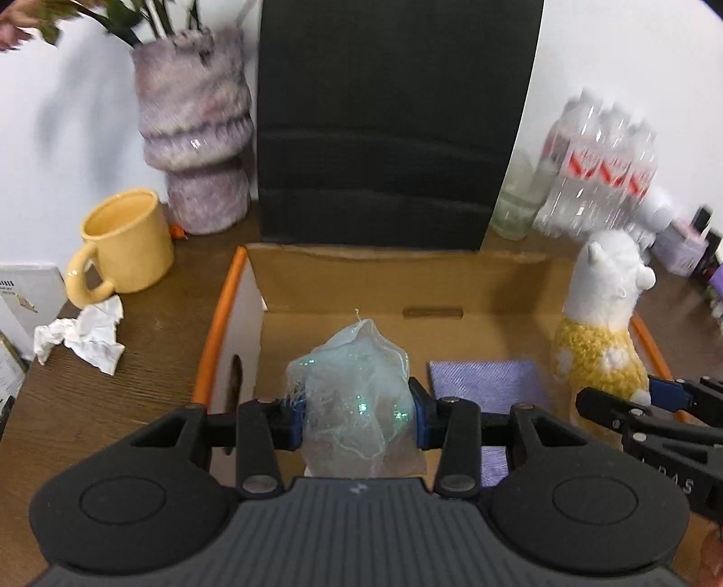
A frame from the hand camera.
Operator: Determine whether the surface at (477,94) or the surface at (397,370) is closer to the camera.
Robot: the surface at (397,370)
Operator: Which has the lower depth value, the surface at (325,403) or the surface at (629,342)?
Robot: the surface at (325,403)
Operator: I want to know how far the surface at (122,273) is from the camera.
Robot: 284 mm
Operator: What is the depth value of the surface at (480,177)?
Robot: 321 mm
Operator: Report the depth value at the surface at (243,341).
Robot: 230 mm
